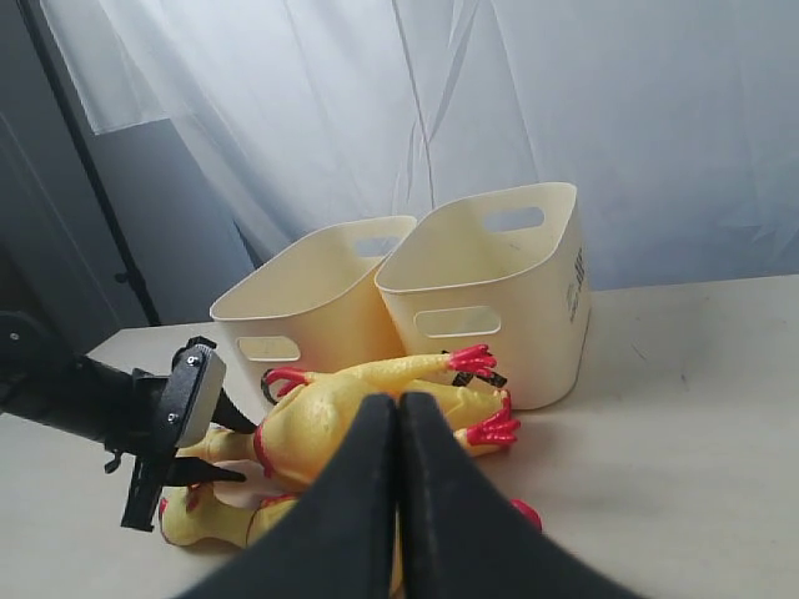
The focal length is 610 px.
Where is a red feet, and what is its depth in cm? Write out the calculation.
Position in the image: (472, 361)
Endpoints: (450, 360), (495, 360)
Span in pixels = 495 - 450 = 45 px
Real span ≈ 3.4 cm
Depth = focal length · real span / span in pixels = 610 · 3.4 / 45 = 46.1 cm
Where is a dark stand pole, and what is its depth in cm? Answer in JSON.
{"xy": [131, 275], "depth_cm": 121.2}
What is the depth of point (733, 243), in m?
0.769
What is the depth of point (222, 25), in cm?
95.8
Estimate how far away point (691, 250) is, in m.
0.796
